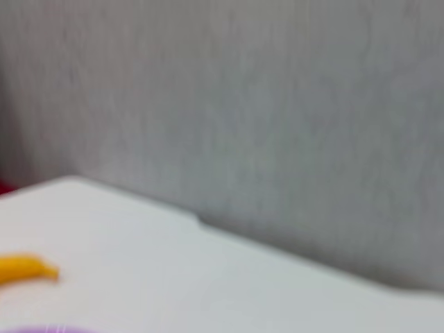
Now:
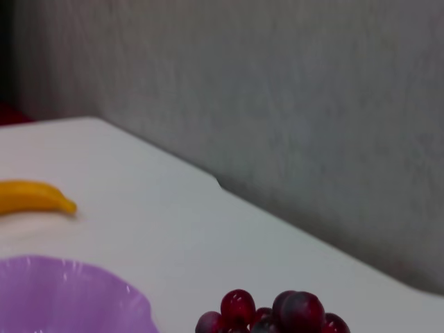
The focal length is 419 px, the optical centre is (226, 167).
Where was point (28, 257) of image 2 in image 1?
[12, 329]
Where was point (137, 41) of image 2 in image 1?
[99, 97]
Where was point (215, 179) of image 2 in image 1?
[194, 217]
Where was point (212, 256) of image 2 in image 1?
[197, 296]
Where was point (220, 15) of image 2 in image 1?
[171, 63]
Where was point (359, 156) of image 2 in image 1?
[320, 175]
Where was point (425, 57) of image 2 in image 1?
[359, 76]
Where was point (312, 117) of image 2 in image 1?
[271, 145]
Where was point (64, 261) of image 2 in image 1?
[47, 328]
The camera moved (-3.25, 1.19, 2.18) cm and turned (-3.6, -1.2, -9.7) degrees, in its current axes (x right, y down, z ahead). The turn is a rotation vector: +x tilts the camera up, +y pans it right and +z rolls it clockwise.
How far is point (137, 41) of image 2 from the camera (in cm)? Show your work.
Same point in image 1: (99, 97)
Lens distortion: small
With the camera's turn undone = (99, 97) rotated by (3.6, 1.2, 9.7) degrees = (123, 50)
Shift in x = 123 - 137 = -14 px
Pixels from centre = 123 - 226 = -103 px
Depth = (focal length · move right - pixels from centre · move ahead) / shift = (419 · (-3.25) - (-103) · 2.18) / (-14) = (-1361.75 - (-224.54)) / (-14) = -1137.21 / (-14) = 81.2 cm
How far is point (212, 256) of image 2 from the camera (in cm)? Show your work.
Same point in image 1: (197, 296)
Lens distortion: small
With the camera's turn undone = (197, 296) rotated by (3.6, 1.2, 9.7) degrees = (187, 262)
Shift in x = 187 - 212 = -25 px
Pixels from centre = 187 - 226 = -39 px
Depth = (focal length · move right - pixels from centre · move ahead) / shift = (419 · (-3.25) - (-39) · 2.18) / (-25) = (-1361.75 - (-85.02)) / (-25) = -1276.73 / (-25) = 51.1 cm
